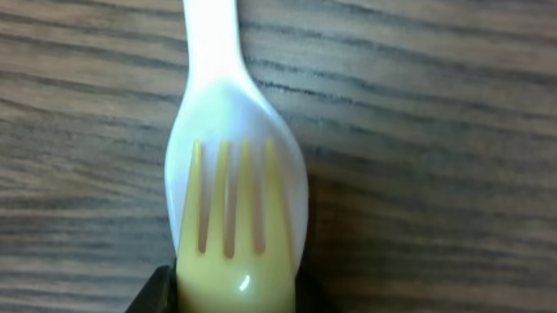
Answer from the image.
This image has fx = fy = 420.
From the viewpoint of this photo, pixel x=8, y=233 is 10.1cm away.
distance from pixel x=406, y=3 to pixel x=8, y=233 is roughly 11.4cm
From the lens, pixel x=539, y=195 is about 10.2cm away.
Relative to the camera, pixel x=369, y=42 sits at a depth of 10.2cm.
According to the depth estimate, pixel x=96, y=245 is 10.1cm from the camera.
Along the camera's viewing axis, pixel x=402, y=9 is 10.2cm out.
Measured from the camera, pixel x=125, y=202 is 10.1cm away.
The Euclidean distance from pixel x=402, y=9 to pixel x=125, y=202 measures 8.2cm.
